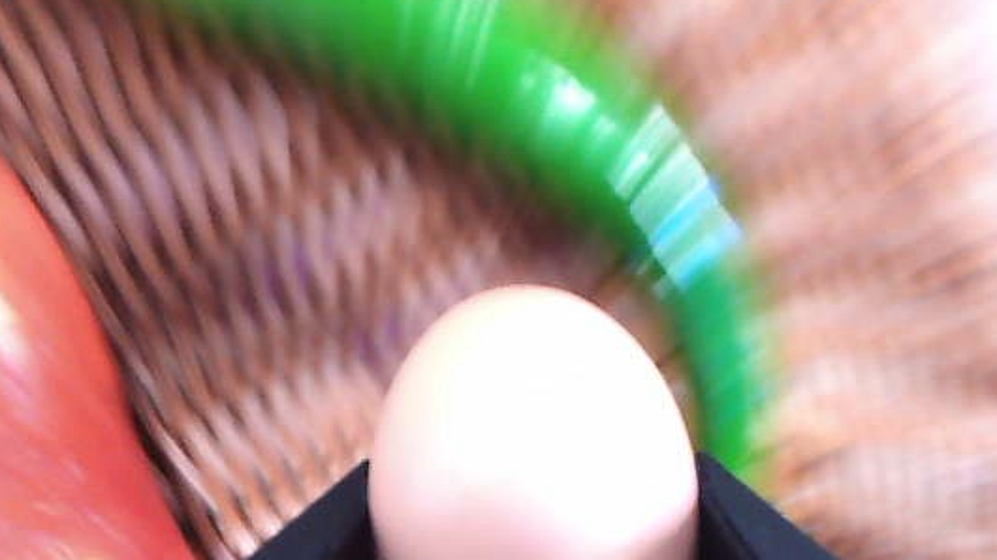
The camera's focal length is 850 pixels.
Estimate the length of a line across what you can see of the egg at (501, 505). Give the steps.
Physical size: about 3.8 cm
Endpoints: (371, 505), (695, 505)
Apparent size = 695 - 371 = 324 px
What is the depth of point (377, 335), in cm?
16.2
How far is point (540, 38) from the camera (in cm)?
13.0
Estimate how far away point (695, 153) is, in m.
0.17
